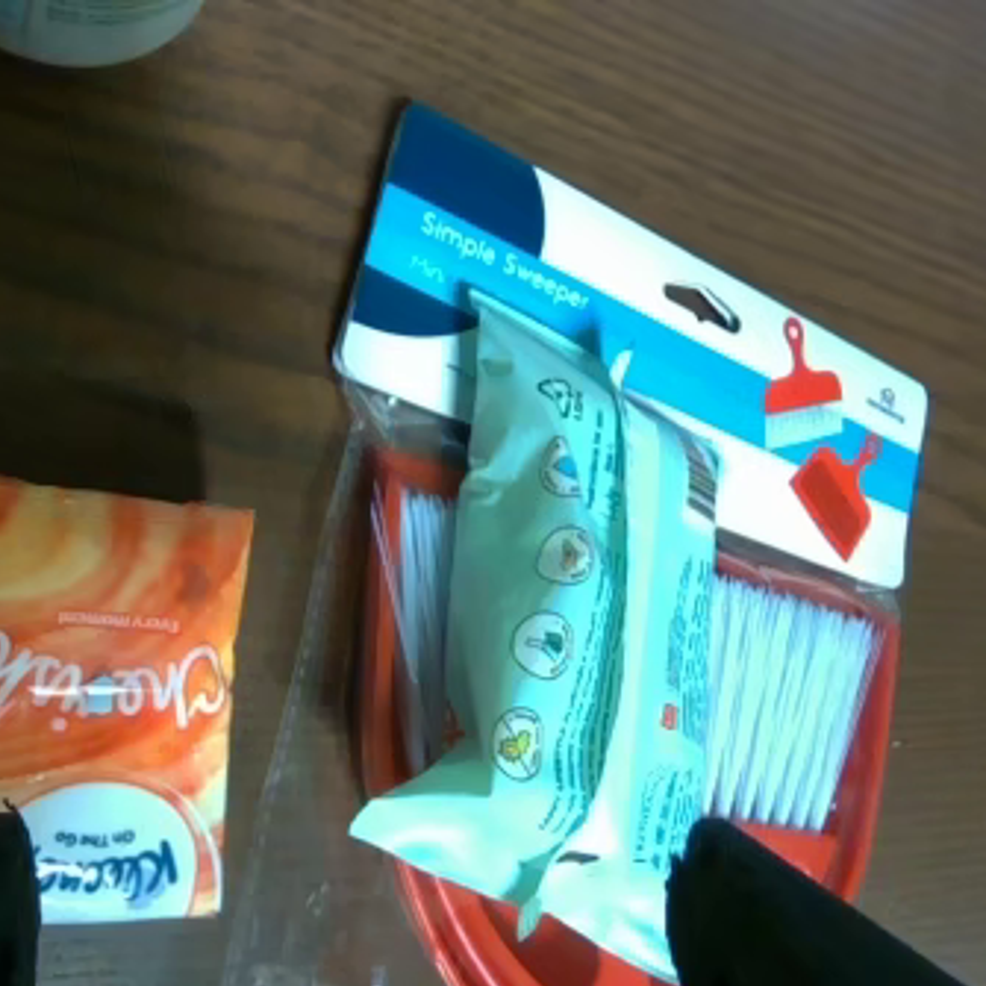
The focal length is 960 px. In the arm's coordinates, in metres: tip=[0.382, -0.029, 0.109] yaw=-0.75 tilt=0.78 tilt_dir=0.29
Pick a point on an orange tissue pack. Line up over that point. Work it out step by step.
Orange tissue pack: pixel (80, 707)
Going straight down, the gripper lands at: (145, 804)
Gap right in the image: about -0.012 m
Gap up in the image: about 0.016 m
Image right, in the arm's axes = (cos(yaw), sin(yaw)) = (cos(-0.75), sin(-0.75)) = (0.732, -0.682)
Image up, in the arm's axes = (-sin(yaw), cos(yaw)) = (0.682, 0.732)
Move = gap right * image right + gap up * image up = -0.012 * (0.732, -0.682) + 0.016 * (0.682, 0.732) = (0.002, 0.020) m
Goal = tip + move = (0.382, -0.029) + (0.002, 0.020) = (0.384, -0.009) m
Distance to move = sqrt(0.002^2 + 0.020^2) = 0.02010 m
Lined up already (within 0.02 m)? 0.02010 >= 0.02, so no
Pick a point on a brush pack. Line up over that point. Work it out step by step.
Brush pack: pixel (790, 701)
Going straight down, the gripper lands at: (145, 804)
Gap right in the image: about 0.176 m
Gap up in the image: about 0.021 m
Image right, in the arm's axes = (cos(yaw), sin(yaw)) = (cos(-0.75), sin(-0.75)) = (0.732, -0.682)
Image up, in the arm's axes = (-sin(yaw), cos(yaw)) = (0.682, 0.732)
Move = gap right * image right + gap up * image up = 0.176 * (0.732, -0.682) + 0.021 * (0.682, 0.732) = (0.143, -0.105) m
Goal = tip + move = (0.382, -0.029) + (0.143, -0.105) = (0.525, -0.134) m
Distance to move = sqrt(0.143^2 + (-0.105)^2) = 0.177 m
Lined up already (within 0.02 m)? 0.177 >= 0.02, so no
